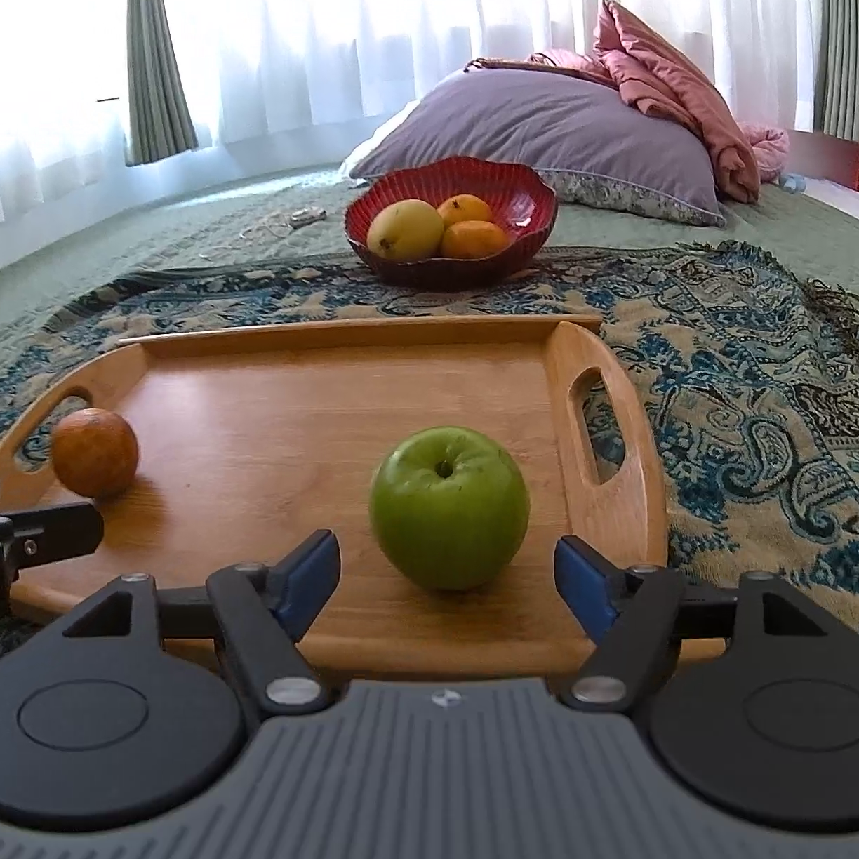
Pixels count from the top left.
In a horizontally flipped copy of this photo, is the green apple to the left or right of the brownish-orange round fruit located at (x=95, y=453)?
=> left
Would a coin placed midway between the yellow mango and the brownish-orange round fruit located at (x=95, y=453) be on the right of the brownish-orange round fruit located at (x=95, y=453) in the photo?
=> yes
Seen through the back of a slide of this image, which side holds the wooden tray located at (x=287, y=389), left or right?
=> right
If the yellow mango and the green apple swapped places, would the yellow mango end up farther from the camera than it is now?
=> no
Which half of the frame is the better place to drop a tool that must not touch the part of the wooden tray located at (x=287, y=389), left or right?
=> right
